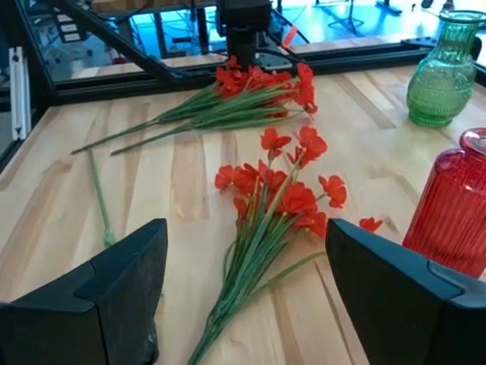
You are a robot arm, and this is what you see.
Along the gripper's pointing direction, the green vase near 440,86 lies ahead of the fingertips by 319 mm.
Measured from the fingertips, the red vase near 481,186 is 155 mm away.
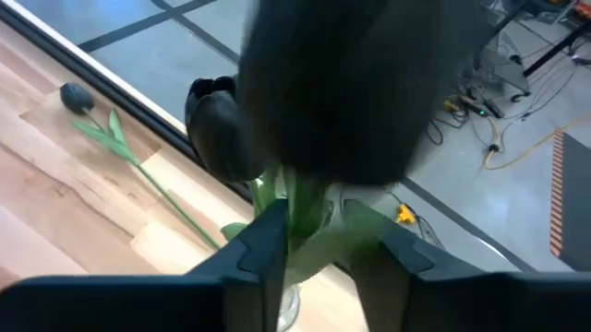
Along the gripper's pointing direction, the dark bud near 77,98 lies ahead of the fingertips by 313 mm.
